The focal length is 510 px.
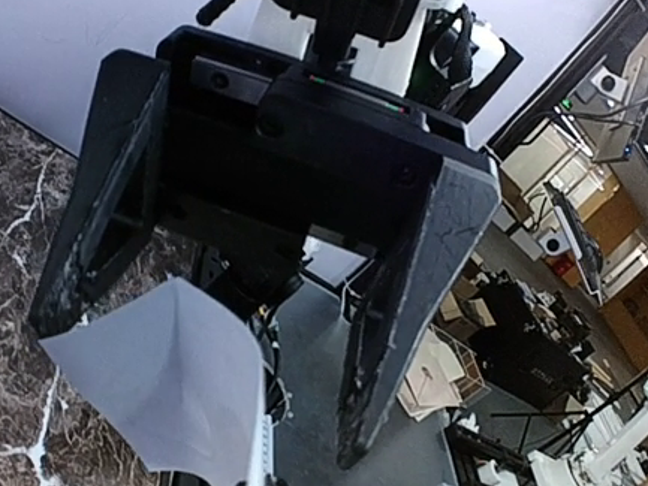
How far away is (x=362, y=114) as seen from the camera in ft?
0.467

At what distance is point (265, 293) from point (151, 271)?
14.7 cm

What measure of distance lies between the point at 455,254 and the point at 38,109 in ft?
2.338

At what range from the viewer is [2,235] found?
1.480 feet

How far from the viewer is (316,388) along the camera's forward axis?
2.173 feet

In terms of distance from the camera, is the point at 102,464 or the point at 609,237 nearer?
the point at 102,464

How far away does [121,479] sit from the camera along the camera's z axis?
14.81 inches

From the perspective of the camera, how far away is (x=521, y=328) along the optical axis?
3.357 m

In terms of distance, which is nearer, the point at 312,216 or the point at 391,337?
the point at 391,337

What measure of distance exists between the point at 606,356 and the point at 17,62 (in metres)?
5.542

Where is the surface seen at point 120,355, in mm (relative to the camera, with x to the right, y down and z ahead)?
(-49, 28, 117)

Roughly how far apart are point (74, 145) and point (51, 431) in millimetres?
471

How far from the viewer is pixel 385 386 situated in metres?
0.111

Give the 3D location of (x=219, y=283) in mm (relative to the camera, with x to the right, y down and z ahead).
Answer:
(-124, 48, 598)

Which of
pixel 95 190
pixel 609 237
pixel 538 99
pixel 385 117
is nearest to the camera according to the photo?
pixel 95 190

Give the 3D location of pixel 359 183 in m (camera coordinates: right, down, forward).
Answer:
(0.011, -0.017, 0.150)

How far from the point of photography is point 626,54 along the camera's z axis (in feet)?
2.256

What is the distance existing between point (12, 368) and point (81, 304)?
13.05 inches

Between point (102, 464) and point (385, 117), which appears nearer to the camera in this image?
point (385, 117)

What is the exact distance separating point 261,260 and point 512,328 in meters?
3.546

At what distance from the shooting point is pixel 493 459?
0.831 meters

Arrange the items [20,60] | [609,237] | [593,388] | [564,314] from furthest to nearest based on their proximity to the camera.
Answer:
[609,237]
[593,388]
[564,314]
[20,60]

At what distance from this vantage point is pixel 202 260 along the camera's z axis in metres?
0.668
